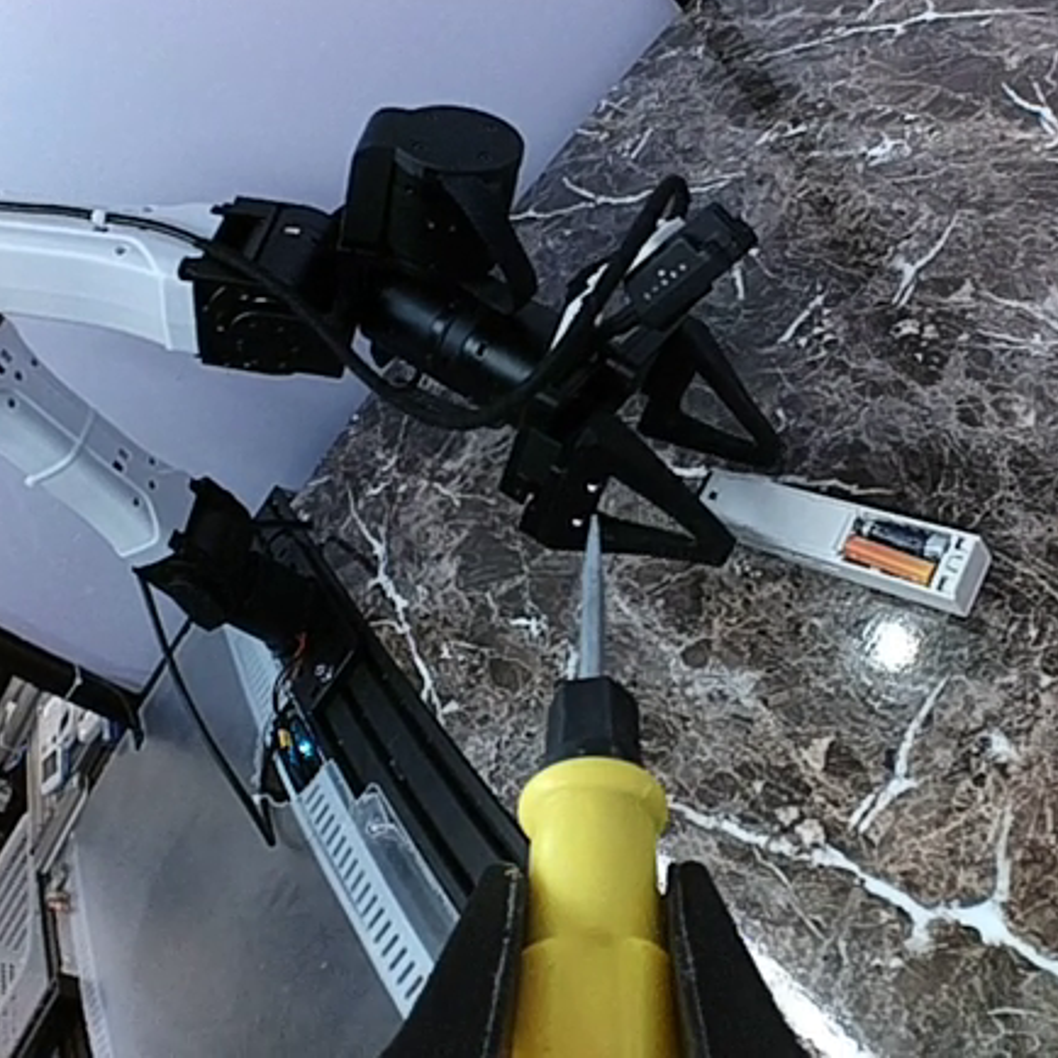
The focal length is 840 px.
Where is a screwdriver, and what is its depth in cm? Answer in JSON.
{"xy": [598, 998], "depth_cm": 6.5}
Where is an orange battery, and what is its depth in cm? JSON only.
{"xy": [864, 552], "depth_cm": 34.0}
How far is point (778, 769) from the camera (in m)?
0.337
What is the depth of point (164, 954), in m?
0.534
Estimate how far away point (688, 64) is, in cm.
73.3
